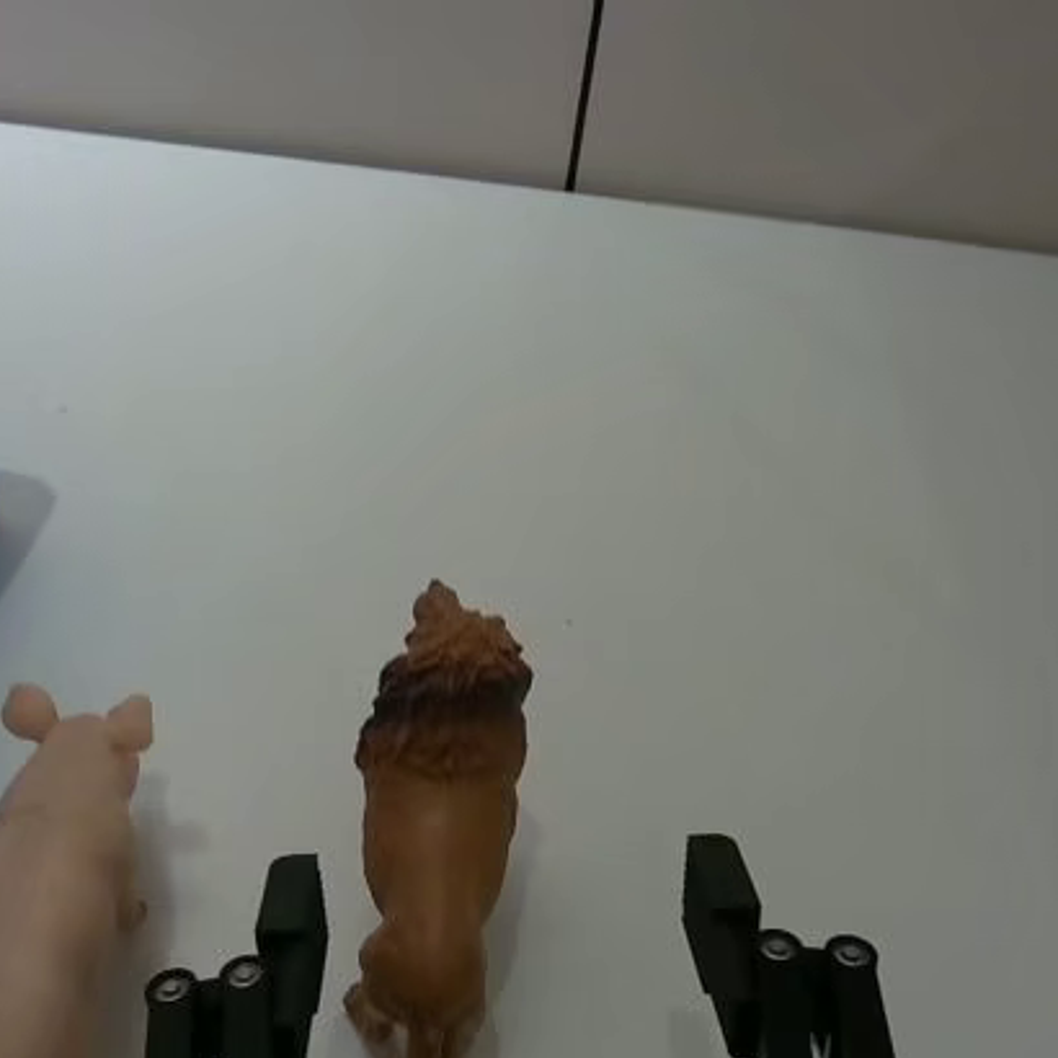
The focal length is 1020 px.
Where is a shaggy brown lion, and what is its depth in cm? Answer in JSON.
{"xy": [434, 811], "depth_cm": 18.0}
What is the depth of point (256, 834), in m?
0.25
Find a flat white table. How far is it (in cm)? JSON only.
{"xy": [943, 514], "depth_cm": 36.4}
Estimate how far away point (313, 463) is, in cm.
34.8
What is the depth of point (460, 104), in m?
0.48
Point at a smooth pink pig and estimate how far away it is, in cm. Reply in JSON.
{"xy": [16, 901], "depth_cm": 17.5}
